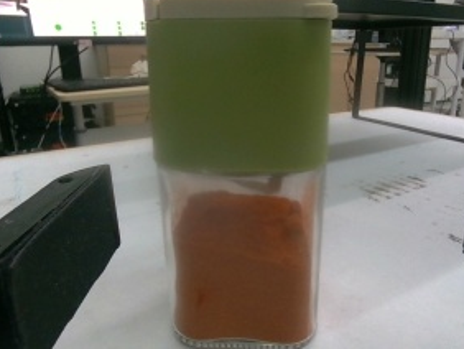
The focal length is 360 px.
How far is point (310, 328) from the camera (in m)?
0.14
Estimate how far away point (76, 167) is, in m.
0.35
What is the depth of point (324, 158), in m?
0.12
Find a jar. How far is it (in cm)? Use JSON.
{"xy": [242, 168], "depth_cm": 11.1}
